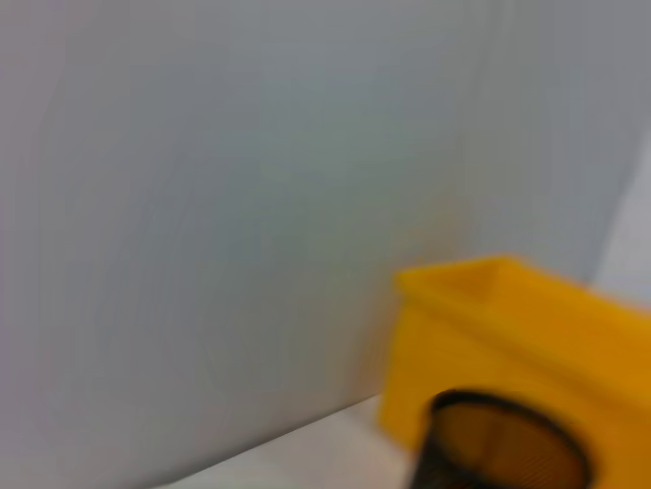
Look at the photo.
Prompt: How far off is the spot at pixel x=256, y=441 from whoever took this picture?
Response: 16.8 inches

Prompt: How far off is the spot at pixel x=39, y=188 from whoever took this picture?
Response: 10.4 inches

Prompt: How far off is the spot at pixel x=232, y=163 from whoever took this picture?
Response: 12.8 inches

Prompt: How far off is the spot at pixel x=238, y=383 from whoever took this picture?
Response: 15.5 inches

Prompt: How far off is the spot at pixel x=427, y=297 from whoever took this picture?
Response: 16.3 inches

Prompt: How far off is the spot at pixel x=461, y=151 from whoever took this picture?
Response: 18.6 inches

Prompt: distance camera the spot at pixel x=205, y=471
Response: 15.3 inches

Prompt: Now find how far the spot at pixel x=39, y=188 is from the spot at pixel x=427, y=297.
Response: 9.8 inches

